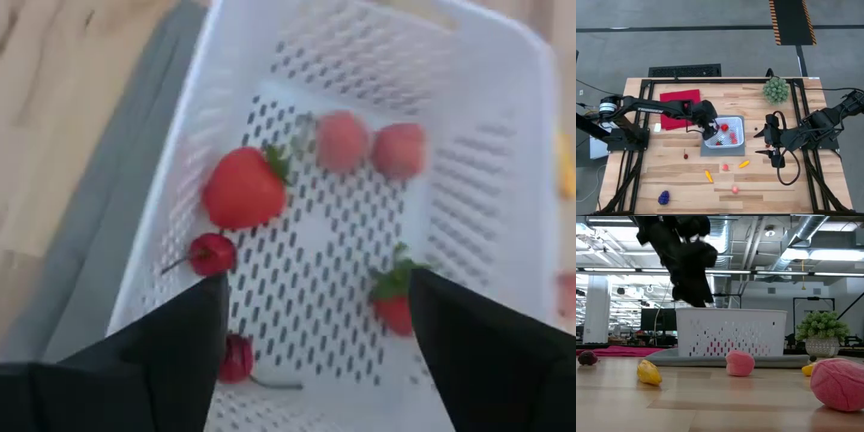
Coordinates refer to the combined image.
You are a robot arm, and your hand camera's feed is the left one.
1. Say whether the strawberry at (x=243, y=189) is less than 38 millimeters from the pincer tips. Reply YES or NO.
NO.
